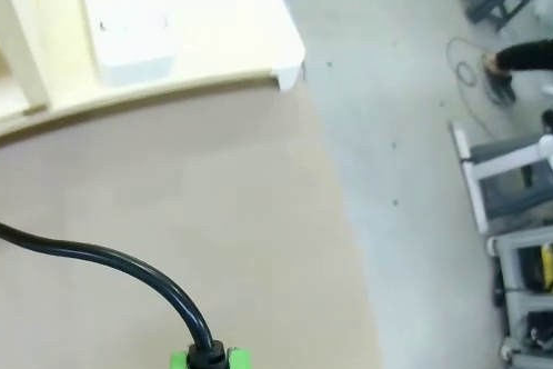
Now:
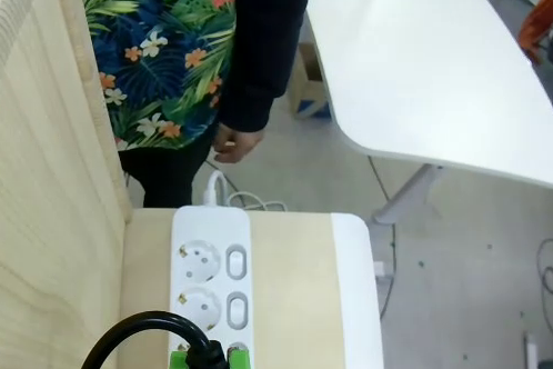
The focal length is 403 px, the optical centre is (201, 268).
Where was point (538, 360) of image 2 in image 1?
[468, 145]
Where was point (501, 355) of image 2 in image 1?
[429, 141]
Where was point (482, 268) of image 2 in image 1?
[392, 64]
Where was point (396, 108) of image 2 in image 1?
out of view
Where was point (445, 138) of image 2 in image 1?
out of view
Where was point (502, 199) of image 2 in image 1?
[400, 3]
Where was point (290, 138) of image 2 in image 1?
out of view
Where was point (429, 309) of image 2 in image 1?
[347, 104]
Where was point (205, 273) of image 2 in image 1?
out of view
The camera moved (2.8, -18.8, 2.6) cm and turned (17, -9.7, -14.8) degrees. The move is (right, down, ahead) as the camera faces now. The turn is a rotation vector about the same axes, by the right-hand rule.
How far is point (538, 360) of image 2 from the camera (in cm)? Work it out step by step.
Same point in image 1: (468, 145)
Lens distortion: too large to triangulate
Depth by eye ≈ 134.2 cm
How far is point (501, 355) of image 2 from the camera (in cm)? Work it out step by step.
Same point in image 1: (429, 141)
Lens distortion: too large to triangulate
Depth by eye ≈ 135.3 cm
